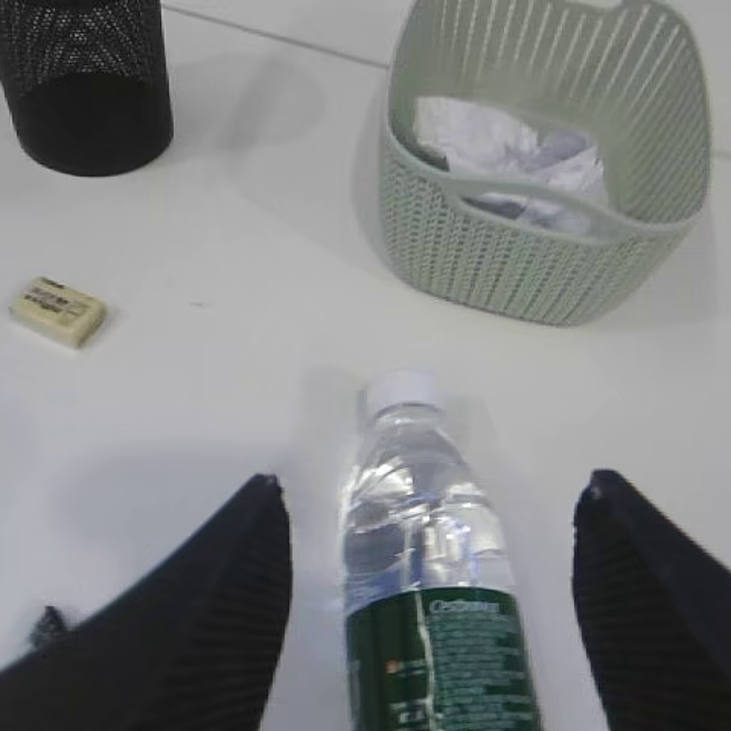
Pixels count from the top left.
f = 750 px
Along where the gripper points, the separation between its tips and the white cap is 0.163 m.
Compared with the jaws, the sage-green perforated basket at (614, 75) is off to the right.
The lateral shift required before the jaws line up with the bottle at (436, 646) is 0.003 m right.
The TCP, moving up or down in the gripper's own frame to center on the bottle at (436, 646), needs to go 0.104 m down.
